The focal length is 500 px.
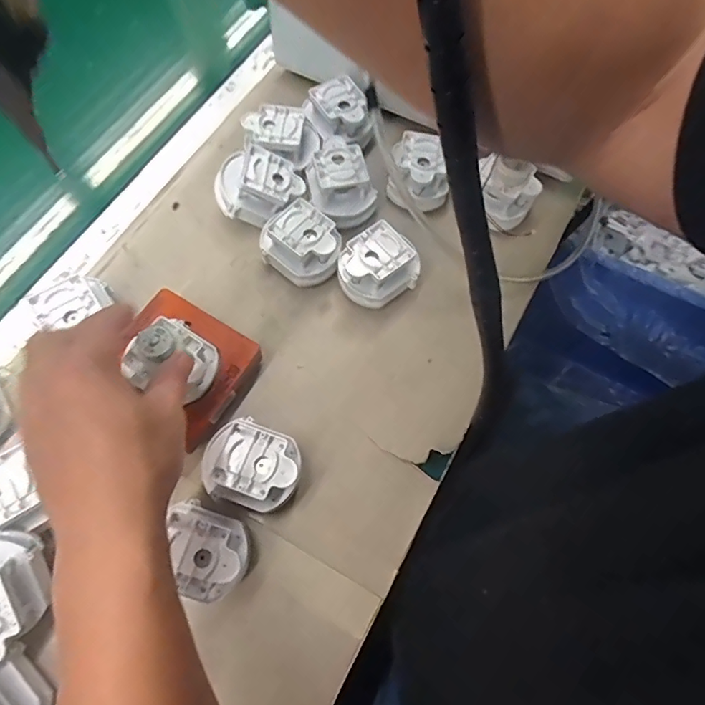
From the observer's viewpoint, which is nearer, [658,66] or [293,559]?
[658,66]

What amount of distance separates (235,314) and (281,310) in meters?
0.041

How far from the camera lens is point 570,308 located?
2.355 feet

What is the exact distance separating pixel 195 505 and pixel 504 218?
0.362 metres

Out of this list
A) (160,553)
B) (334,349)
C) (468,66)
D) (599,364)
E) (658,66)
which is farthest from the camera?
(599,364)

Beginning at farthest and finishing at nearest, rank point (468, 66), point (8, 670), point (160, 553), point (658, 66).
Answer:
point (8, 670), point (160, 553), point (658, 66), point (468, 66)

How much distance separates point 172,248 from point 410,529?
32.1 cm

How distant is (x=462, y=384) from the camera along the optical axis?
416mm

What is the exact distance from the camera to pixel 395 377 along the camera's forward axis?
16.69 inches

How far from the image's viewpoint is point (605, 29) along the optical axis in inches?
8.28

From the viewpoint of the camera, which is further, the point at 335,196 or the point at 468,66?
the point at 335,196

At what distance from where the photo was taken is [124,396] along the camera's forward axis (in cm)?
25.8

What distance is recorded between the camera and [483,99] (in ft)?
0.664

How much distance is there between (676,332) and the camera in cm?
70.7

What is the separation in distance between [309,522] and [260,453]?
74 mm

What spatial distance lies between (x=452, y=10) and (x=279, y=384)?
307 mm

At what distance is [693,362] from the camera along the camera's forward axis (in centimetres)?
73.7

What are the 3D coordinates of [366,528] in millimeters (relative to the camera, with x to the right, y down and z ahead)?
(11, 135, 381)

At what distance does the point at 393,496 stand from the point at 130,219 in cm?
34.6

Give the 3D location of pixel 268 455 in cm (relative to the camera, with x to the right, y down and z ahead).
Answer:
(-5.9, 7.2, 35.0)

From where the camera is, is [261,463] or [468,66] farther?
[261,463]

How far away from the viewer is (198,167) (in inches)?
19.17

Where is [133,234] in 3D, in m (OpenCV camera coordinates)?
(-0.202, -0.109, 0.459)
